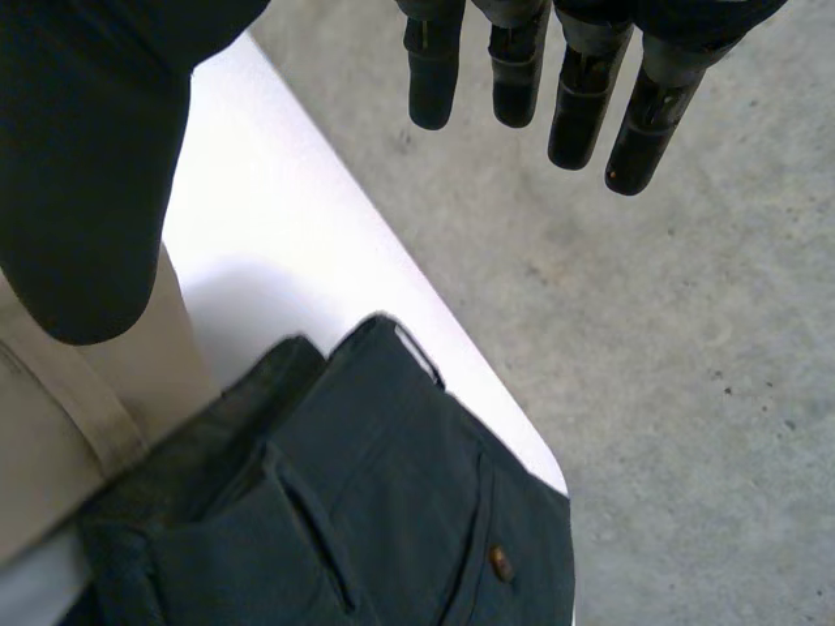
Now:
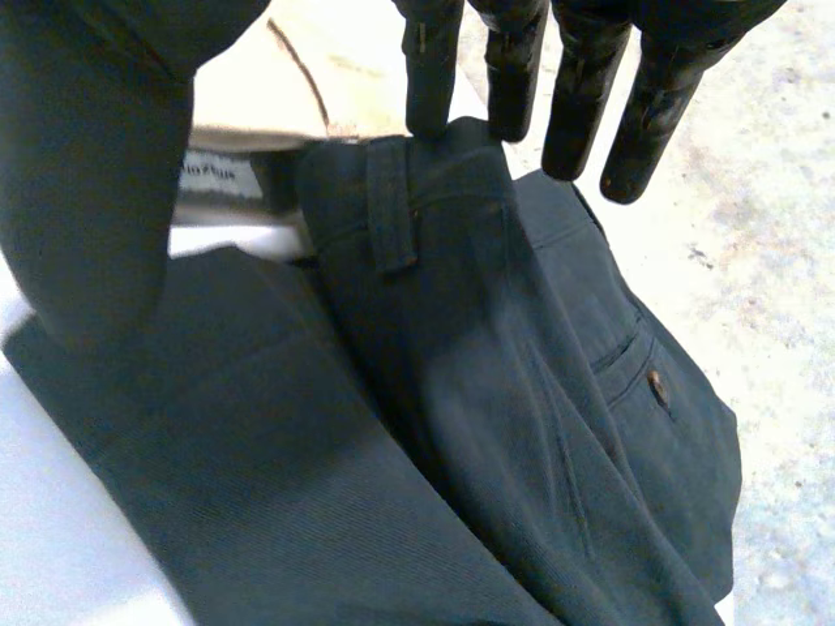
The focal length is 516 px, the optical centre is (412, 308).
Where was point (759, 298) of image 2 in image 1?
[586, 309]
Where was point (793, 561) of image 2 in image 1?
[620, 518]
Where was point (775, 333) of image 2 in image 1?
[600, 339]
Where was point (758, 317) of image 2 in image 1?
[586, 326]
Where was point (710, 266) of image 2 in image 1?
[544, 282]
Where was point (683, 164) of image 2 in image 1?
[514, 186]
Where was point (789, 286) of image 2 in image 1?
[609, 298]
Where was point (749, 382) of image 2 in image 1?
[581, 382]
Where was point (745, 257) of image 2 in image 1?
[573, 273]
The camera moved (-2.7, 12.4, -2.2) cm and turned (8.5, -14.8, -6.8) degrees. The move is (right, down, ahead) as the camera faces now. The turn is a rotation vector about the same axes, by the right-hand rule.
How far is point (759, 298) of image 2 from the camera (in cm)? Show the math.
Match in image 1: (586, 309)
Lens distortion: small
Without the rotation = (586, 309) rotated by (-8.5, 14.8, 6.8) degrees = (750, 425)
Disparity in y = 425 - 298 = 127 px
Pixels from centre = 425 - 308 = 117 px
Depth = (focal length * move down - pixels from centre * move ahead) / disparity = (516 * 12.4 - 117 * (-2.2)) / 127 = (6398.4 - (-257.4)) / 127 = 6655.8 / 127 = 52.4 cm
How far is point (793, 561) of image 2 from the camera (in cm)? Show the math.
Match in image 1: (620, 518)
Lens distortion: small
Without the rotation = (620, 518) rotated by (-8.5, 14.8, 6.8) degrees = (786, 697)
Disparity in y = 697 - 561 = 136 px
Pixels from centre = 697 - 308 = 389 px
Depth = (focal length * move down - pixels from centre * move ahead) / disparity = (516 * 12.4 - 389 * (-2.2)) / 136 = (6398.4 - (-855.8)) / 136 = 7254.2 / 136 = 53.3 cm
